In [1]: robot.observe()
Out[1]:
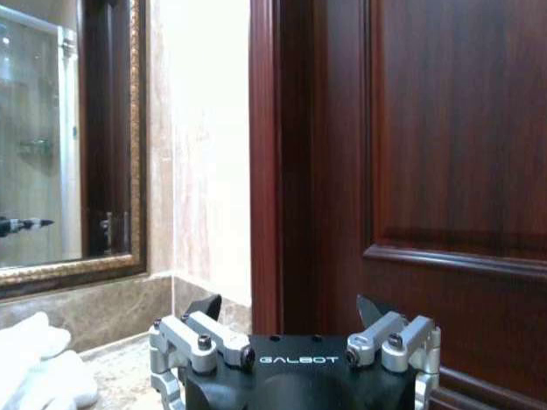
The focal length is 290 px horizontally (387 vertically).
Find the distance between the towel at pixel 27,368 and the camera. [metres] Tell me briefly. 0.460 metres, roughly.
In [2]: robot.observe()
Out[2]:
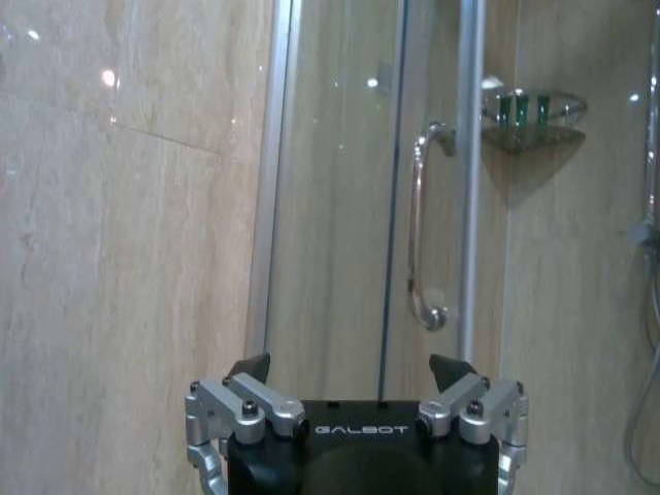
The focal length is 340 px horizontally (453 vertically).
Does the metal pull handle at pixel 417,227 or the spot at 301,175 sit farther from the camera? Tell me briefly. The spot at 301,175 is further.
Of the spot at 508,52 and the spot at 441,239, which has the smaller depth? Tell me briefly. That's the spot at 441,239.
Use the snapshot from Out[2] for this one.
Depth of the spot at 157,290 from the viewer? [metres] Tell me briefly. 0.599 metres or so.
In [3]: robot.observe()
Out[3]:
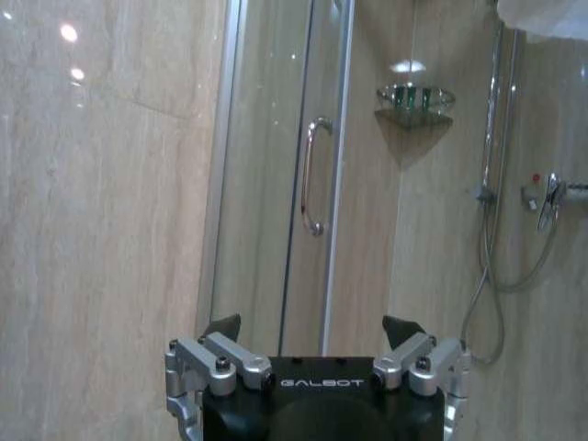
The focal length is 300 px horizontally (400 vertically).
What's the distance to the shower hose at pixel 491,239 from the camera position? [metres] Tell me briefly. Around 1.016 metres.
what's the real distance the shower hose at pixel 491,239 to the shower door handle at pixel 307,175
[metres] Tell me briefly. approx 0.817 metres
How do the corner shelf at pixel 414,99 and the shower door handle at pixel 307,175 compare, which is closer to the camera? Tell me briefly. The nearer one is the shower door handle.
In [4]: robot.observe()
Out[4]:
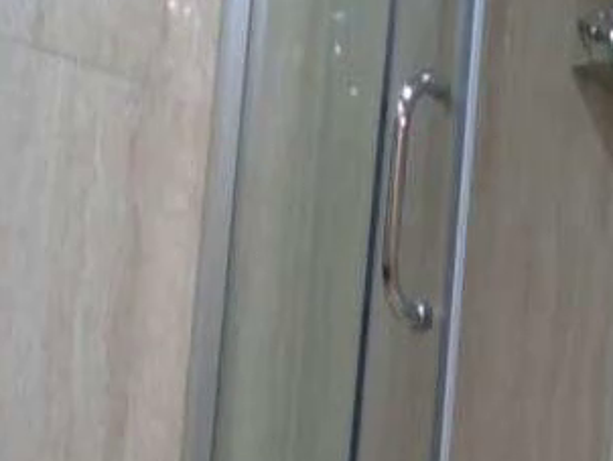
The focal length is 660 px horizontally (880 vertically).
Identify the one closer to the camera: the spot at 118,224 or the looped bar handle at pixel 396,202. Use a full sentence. The looped bar handle at pixel 396,202 is nearer the lens.
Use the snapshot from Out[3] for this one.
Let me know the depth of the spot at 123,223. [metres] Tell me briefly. Looks like 0.740 metres.
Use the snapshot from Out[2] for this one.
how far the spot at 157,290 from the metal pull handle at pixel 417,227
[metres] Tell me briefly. Looks like 0.487 metres.
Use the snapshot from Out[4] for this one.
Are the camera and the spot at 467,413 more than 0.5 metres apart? Yes
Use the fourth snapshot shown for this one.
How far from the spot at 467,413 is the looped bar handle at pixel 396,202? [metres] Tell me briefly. It comes to 0.635 metres.
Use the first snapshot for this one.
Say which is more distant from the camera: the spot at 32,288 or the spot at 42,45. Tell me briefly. The spot at 42,45, by depth.
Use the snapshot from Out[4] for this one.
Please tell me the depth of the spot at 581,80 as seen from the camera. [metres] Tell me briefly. Maybe 1.210 metres.
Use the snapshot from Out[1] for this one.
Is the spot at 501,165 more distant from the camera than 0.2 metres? Yes
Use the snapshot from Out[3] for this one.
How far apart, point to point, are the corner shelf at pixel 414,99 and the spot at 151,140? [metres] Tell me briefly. Around 0.988 metres.
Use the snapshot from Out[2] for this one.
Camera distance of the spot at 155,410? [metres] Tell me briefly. The depth is 0.598 metres.
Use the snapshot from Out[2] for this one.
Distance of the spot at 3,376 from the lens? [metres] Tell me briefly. I'd say 0.497 metres.
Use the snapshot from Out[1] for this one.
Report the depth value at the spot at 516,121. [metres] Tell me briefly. Somewhere near 0.382 metres.
